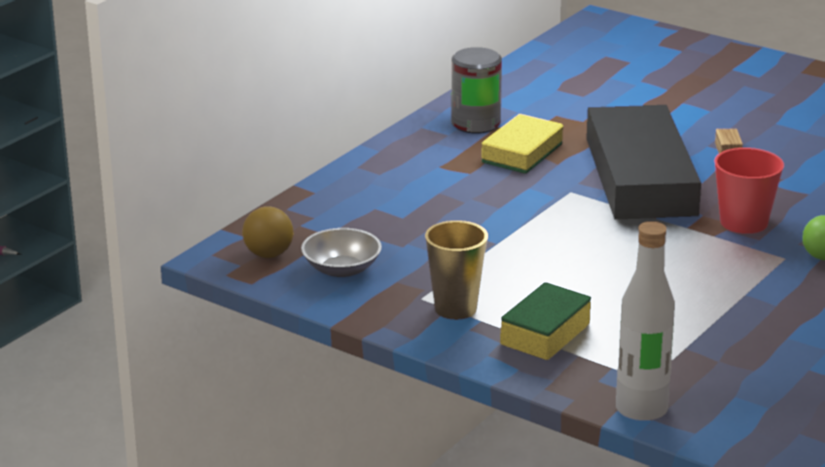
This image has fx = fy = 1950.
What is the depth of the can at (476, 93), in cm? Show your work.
Actual span ≈ 12.5 cm
Opposite edges: (476, 47), (476, 132)
Apparent span = 132 − 47 = 85 px
Depth = focal length × actual span / apparent span = 1950 × 12.5 / 85 = 286.8 cm
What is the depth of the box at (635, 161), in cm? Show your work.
Actual span ≈ 14.0 cm
Opposite edges: (594, 163), (691, 160)
Apparent span = √((691 − 594)² + (163 − 160)²) = 97 px
Depth = focal length × actual span / apparent span = 1950 × 14.0 / 97 = 281.4 cm
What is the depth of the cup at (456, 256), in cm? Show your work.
Actual span ≈ 12.1 cm
Opposite edges: (456, 221), (456, 319)
Apparent span = 319 − 221 = 98 px
Depth = focal length × actual span / apparent span = 1950 × 12.1 / 98 = 240.8 cm
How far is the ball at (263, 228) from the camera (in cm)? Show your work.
Actual span ≈ 6.5 cm
Opposite edges: (249, 214), (285, 250)
Apparent span = √((285 − 249)² + (250 − 214)²) = 51 px
Depth = focal length × actual span / apparent span = 1950 × 6.5 / 51 = 248.5 cm
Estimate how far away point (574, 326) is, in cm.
235.1
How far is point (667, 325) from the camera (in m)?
2.154
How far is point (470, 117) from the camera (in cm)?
285.1
